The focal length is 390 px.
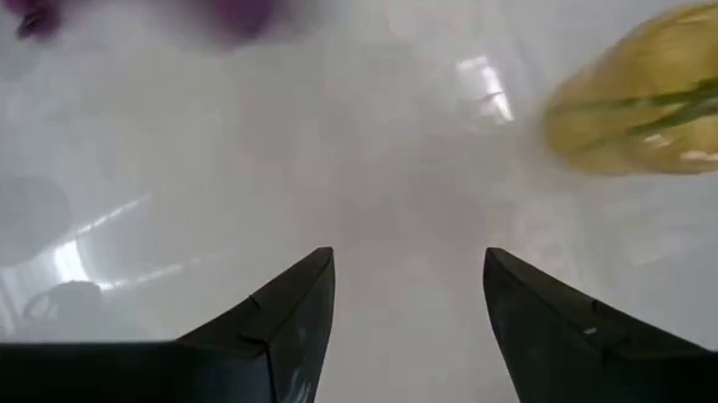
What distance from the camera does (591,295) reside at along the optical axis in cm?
23.1

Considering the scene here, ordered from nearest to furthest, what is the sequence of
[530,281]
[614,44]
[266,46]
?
[530,281] < [614,44] < [266,46]

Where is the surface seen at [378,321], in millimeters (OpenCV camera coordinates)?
(13, 79, 255)

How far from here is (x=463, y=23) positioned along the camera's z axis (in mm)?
238

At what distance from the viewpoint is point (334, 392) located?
0.263 metres

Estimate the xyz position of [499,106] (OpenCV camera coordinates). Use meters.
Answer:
(0.087, -0.058, 0.236)

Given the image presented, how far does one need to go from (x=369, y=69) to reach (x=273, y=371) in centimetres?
21.9

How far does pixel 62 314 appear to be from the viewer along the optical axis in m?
0.298

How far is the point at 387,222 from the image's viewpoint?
252mm

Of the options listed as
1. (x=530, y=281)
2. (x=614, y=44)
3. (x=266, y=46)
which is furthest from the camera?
(x=266, y=46)

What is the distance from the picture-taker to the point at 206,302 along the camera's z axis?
10.91 inches

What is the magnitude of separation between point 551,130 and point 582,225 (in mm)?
60

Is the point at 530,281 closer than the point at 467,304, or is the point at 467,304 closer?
the point at 530,281

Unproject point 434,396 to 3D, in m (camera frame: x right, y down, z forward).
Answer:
(0.049, 0.127, 0.251)

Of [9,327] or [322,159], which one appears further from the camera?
[9,327]

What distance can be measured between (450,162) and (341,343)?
139 mm

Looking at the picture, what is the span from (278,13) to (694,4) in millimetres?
248

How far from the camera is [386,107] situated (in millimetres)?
249

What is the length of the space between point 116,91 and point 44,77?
2.35 inches

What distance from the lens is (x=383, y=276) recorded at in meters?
0.254

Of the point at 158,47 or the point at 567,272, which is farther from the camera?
the point at 158,47

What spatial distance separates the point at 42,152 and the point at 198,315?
0.168 meters

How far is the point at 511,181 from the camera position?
23.7 cm
